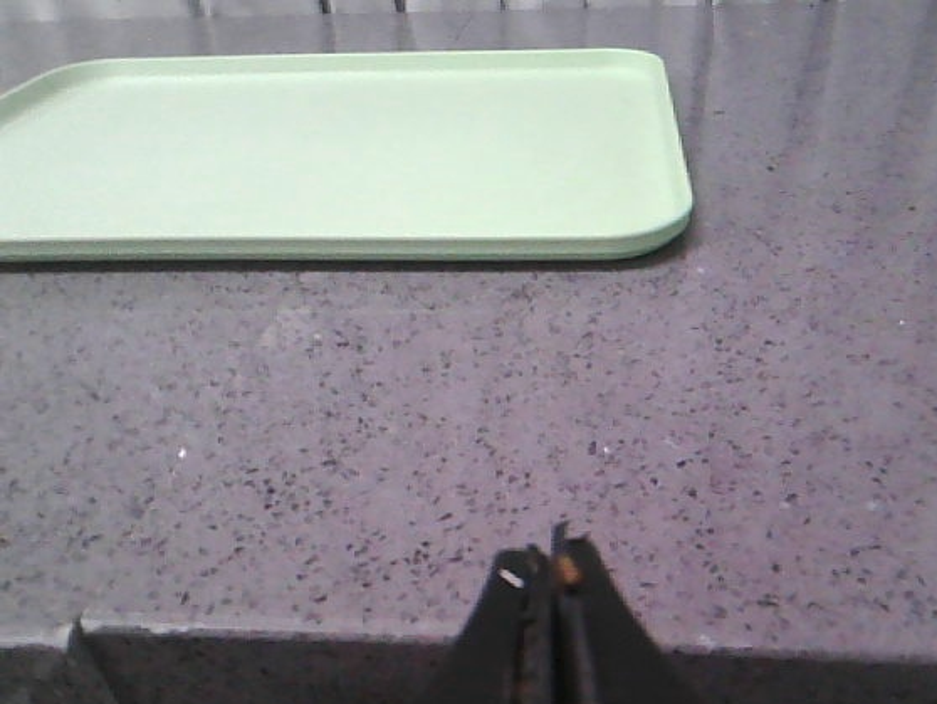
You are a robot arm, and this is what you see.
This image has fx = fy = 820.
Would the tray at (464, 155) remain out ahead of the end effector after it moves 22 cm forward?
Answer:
yes
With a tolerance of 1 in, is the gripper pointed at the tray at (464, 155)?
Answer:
no
